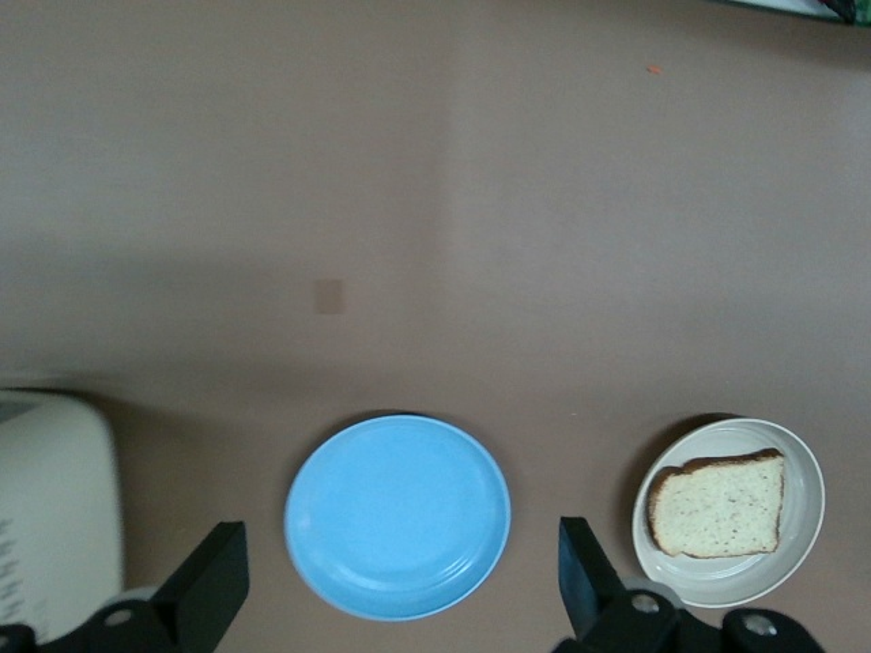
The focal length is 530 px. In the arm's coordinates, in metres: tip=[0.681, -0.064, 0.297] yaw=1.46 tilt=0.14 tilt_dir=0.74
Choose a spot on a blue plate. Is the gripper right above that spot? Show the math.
Blue plate: pixel (398, 513)
Going straight down, the gripper lands at: (390, 341)
Error right in the picture ≈ 0.001 m
Error up in the picture ≈ -0.161 m
Picture right, in the arm's axes = (cos(yaw), sin(yaw)) = (cos(1.46), sin(1.46)) = (0.111, 0.994)
Picture up, in the arm's axes = (-sin(yaw), cos(yaw)) = (-0.994, 0.111)
Move = error right * picture right + error up * picture up = 0.001 * (0.111, 0.994) + (-0.161) * (-0.994, 0.111) = (0.160, -0.017) m
Goal = tip + move = (0.681, -0.064) + (0.160, -0.017) = (0.841, -0.081) m
Distance to move = sqrt(0.160^2 + (-0.017)^2) = 0.161 m
Lined up (within 0.02 m)? 0.161 >= 0.02, so no
